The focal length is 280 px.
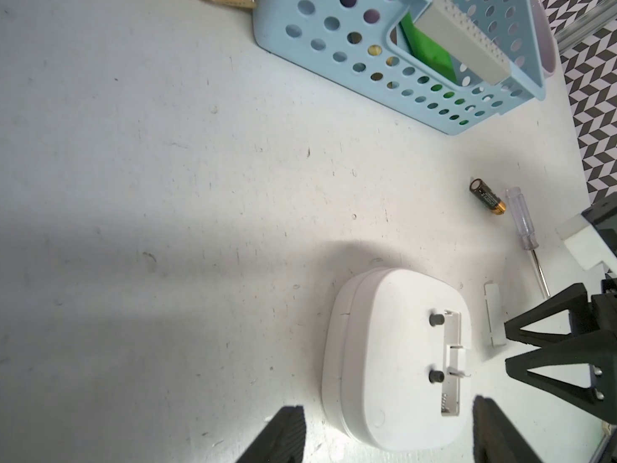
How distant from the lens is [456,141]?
0.928ft

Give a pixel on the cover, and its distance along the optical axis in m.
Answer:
(495, 315), 0.257 m

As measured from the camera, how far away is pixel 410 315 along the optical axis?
0.155m

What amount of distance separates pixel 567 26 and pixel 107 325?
0.905 metres

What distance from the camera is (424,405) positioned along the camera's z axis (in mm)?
148

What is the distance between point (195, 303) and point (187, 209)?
0.137 feet

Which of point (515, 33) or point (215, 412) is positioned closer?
point (215, 412)

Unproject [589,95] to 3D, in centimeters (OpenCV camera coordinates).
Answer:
(62.0, -28.4, 54.2)

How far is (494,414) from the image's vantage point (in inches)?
2.85

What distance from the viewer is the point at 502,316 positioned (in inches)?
10.34

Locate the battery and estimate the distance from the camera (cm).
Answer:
(487, 196), 27.4 cm

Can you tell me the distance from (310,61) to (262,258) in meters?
0.123

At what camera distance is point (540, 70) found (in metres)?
0.210

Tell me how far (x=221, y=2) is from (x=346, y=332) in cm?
17.9

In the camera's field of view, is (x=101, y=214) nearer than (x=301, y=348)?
Yes

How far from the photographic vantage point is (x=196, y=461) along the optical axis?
125 millimetres

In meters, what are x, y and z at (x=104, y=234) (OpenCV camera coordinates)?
(-0.081, 0.002, 0.129)

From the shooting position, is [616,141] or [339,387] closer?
[339,387]

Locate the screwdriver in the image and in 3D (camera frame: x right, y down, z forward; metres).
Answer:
(523, 222), at (0.259, -0.010, 0.303)

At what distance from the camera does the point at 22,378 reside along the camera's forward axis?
0.110 metres
